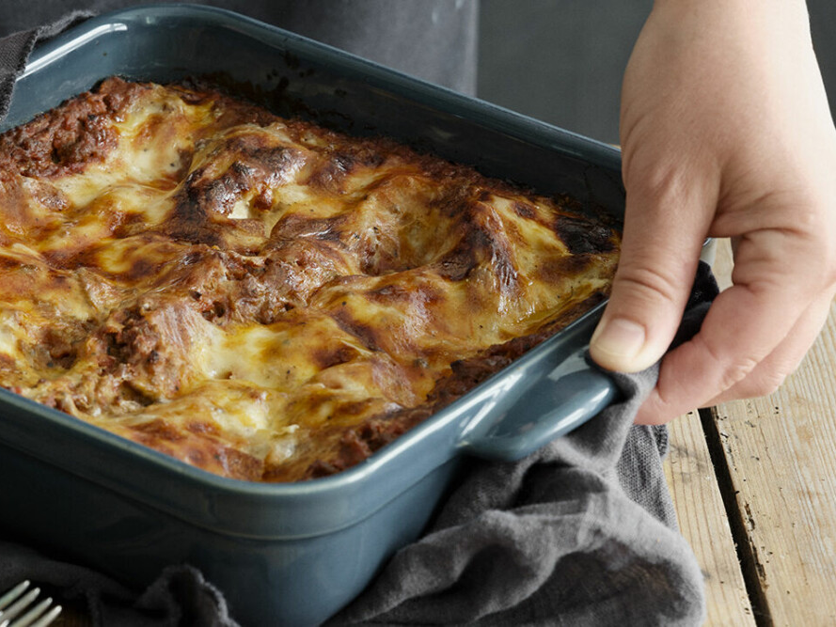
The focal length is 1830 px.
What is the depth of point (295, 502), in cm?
52.1
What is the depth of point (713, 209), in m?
0.616
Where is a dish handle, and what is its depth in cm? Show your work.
Location: (541, 399)
Edge pixels: (469, 453), (599, 316)
Span in pixels = √((599 - 469)² + (453 - 316)²) = 189 px
Real span ≈ 6.0 cm
Distance = focal length × real span / span in pixels = 1830 × 6.0 / 189 = 58.1 cm
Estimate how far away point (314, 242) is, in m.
0.694
